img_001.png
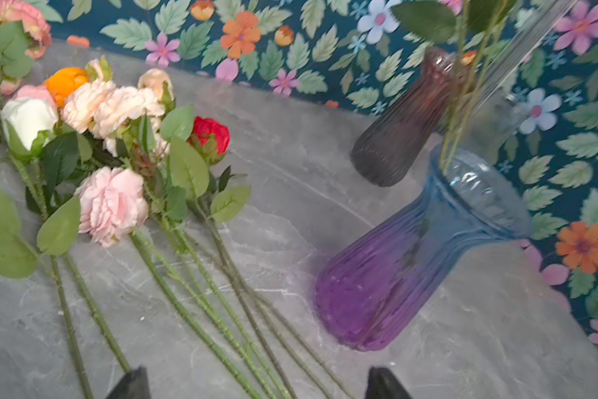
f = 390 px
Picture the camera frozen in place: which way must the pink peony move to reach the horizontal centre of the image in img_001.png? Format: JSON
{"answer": "right"}
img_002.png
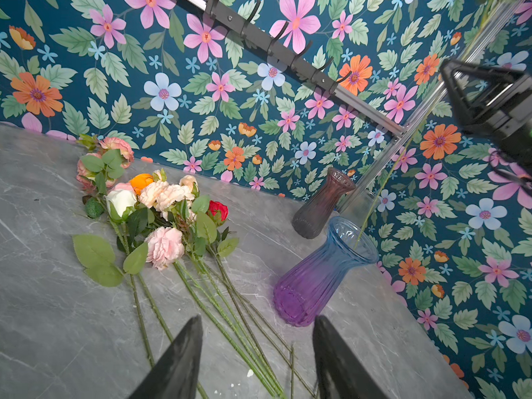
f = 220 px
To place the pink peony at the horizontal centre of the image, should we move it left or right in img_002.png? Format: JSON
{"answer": "right"}
